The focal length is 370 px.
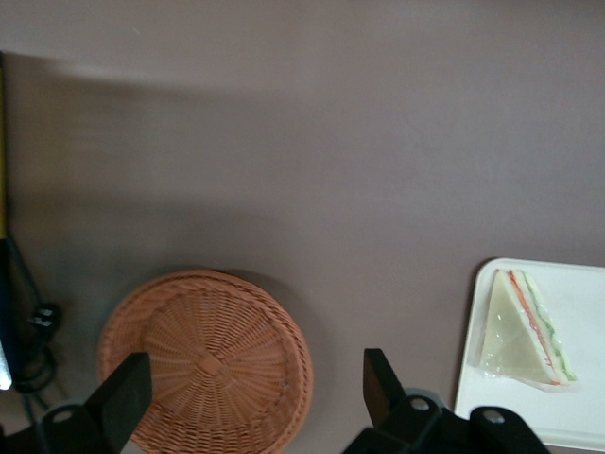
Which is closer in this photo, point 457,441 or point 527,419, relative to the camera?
point 457,441

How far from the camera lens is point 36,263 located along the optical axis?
21.13 inches

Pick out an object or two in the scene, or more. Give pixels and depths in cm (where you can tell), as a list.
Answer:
- cream tray (591, 408)
- sandwich (525, 331): 48.7 cm
- reddish-brown wicker basket (203, 359): 52.9 cm

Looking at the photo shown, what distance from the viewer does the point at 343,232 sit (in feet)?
1.66

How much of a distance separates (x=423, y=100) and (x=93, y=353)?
59.7cm

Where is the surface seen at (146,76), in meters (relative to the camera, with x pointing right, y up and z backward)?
(-0.213, 0.210, -0.492)

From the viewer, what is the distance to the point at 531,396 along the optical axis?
0.52 metres

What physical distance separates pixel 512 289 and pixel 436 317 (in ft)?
0.36

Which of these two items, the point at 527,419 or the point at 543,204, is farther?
the point at 527,419

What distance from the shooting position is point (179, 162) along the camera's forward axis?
505 mm

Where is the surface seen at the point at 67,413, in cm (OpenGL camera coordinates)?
(-6.4, -4.9, -9.8)

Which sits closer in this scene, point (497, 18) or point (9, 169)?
point (497, 18)

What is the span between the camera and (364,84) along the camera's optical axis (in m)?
0.48

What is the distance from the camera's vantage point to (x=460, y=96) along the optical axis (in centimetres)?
47.3

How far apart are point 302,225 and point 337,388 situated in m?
0.25

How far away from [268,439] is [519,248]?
1.425ft

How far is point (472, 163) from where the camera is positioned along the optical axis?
19.05 inches

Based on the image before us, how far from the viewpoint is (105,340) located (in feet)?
1.59
